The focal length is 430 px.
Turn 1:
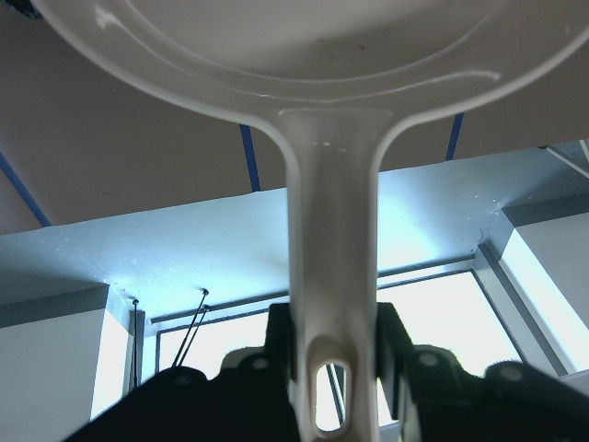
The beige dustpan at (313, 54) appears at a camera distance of 0.198 meters.
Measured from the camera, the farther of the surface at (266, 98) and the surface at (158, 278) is the surface at (158, 278).
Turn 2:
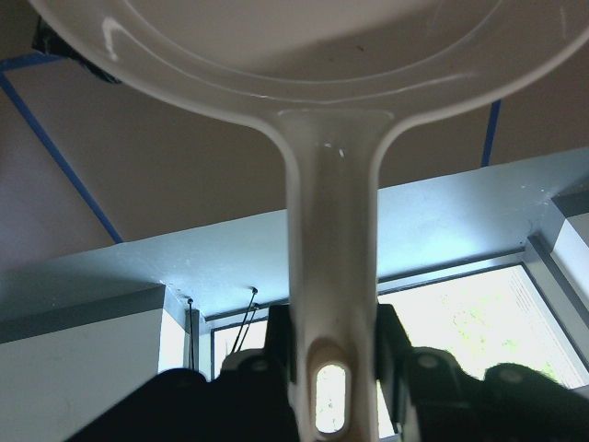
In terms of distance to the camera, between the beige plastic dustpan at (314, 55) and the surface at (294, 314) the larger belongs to the beige plastic dustpan at (314, 55).
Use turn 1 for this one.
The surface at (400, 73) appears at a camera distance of 0.199 meters.
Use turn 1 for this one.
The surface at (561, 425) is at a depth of 0.087 meters.
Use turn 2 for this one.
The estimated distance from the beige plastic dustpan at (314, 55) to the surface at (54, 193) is 0.408 meters.
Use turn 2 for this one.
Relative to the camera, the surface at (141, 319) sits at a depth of 1.757 meters.
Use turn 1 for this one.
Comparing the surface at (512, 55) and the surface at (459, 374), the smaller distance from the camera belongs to the surface at (459, 374).
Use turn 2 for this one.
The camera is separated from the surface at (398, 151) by 0.513 meters.
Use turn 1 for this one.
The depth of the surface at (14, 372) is 1.486 meters.
